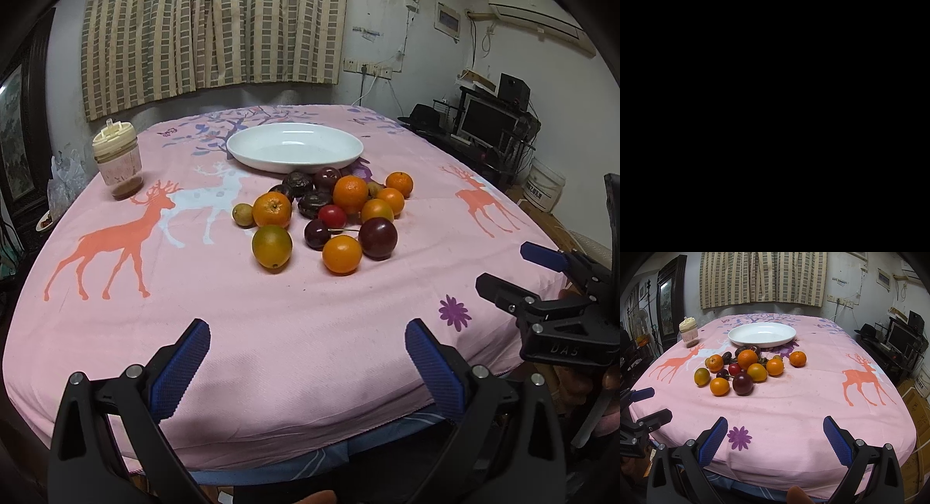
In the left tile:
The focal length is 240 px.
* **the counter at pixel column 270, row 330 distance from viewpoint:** 17cm
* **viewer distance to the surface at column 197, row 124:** 58cm
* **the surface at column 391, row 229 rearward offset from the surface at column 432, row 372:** 15cm
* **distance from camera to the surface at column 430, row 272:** 22cm
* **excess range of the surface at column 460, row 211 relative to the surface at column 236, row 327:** 15cm
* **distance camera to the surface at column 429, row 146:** 57cm
